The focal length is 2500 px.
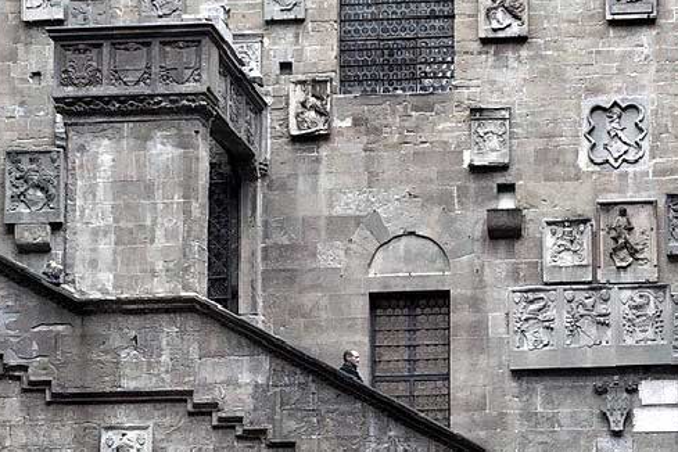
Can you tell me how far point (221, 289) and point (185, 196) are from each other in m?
4.05

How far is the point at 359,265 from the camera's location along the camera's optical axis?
28871mm

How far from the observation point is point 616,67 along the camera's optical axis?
28.7 metres

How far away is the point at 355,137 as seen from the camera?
29124 millimetres

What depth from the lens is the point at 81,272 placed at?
24767 millimetres

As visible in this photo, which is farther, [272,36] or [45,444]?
[272,36]

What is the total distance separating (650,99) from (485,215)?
2317mm

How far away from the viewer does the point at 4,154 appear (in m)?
29.8

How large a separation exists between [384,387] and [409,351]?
51cm

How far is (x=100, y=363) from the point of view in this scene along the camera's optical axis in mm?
23872

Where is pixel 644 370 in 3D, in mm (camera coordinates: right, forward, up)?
(3412, 27857, -1621)

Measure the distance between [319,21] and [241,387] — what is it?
702 cm

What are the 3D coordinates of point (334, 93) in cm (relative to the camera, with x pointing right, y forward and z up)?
(-5, 2931, 155)

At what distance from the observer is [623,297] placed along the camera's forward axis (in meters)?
28.1

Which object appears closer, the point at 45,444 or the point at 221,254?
the point at 45,444

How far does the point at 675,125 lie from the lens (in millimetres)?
28472

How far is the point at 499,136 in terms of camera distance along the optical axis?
28.8m

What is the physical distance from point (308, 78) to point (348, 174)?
1.25m

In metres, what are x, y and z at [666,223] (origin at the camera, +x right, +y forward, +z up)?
(3.70, 28.21, 0.03)

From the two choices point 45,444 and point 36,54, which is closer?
point 45,444

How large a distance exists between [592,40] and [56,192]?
21.4 ft
